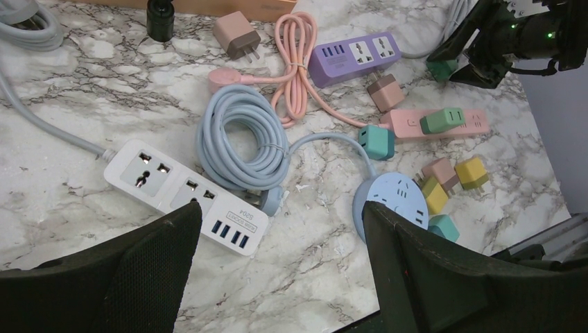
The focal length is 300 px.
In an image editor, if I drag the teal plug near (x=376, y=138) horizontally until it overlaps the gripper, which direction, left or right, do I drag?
Left
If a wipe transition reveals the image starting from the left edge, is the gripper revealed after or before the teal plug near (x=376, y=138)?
Before
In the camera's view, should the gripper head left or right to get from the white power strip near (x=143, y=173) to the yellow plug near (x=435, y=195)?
Right
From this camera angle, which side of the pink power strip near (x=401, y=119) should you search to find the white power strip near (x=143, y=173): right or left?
Left
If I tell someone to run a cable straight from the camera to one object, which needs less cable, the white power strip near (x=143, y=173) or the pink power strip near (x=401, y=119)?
The white power strip
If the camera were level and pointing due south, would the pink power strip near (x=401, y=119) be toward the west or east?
West
